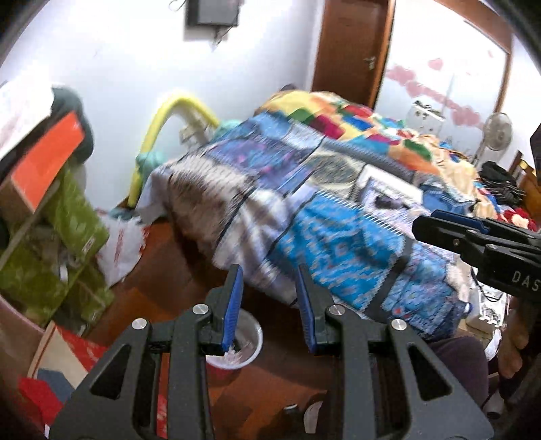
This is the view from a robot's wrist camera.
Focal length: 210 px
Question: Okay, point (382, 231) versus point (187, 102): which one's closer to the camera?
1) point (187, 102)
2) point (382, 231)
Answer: 2) point (382, 231)

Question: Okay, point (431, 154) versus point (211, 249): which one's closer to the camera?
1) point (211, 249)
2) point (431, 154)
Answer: 1) point (211, 249)

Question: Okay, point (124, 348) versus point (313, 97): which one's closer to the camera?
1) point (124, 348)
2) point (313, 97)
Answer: 1) point (124, 348)

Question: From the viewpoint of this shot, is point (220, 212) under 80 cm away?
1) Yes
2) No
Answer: 1) Yes

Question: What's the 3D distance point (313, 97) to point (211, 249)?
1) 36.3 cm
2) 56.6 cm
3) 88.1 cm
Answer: 3) 88.1 cm

